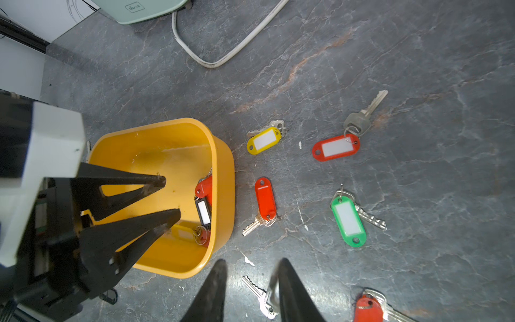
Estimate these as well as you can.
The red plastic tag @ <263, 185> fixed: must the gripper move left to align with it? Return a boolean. false
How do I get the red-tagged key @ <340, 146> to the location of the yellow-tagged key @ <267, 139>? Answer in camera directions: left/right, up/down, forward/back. left: 7.8 cm / up: 1.2 cm / forward: 3.4 cm
